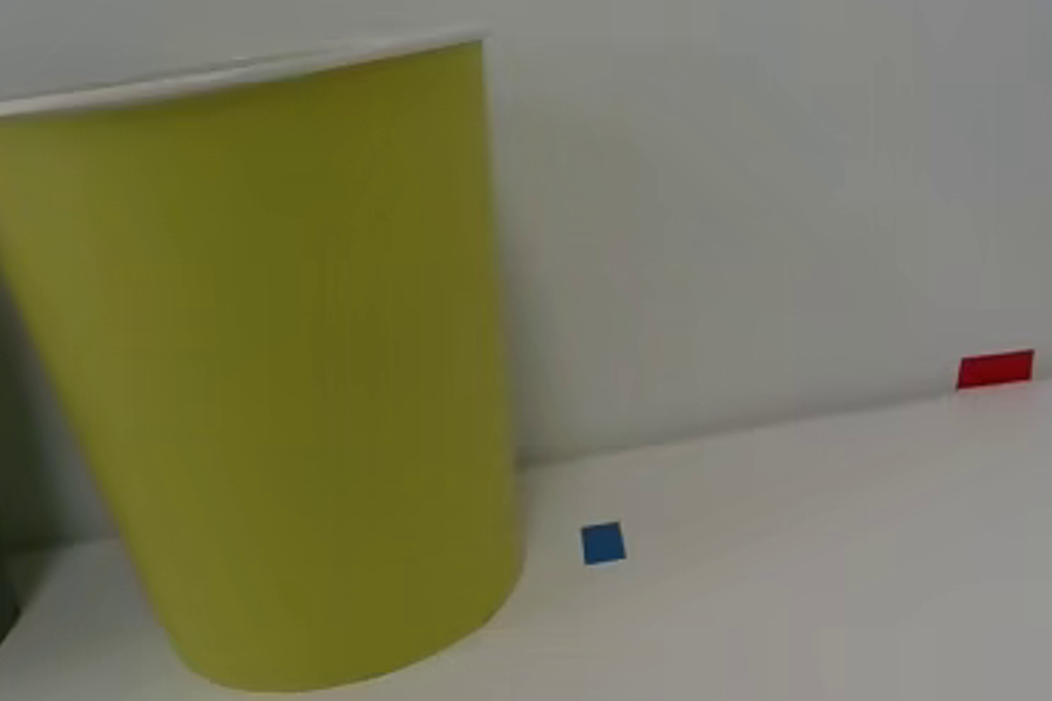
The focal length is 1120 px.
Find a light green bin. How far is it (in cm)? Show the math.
Location: (279, 390)
Edges: (65, 408), (503, 344)
Apparent size = √((503 - 65)² + (408 - 344)²) = 443 px
Physical size ≈ 16.3 cm
Depth = focal length · physical size / apparent size = 1120 · 16.3 / 443 = 41.2 cm
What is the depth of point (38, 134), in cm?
33.1
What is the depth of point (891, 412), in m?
0.614
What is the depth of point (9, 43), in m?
0.505
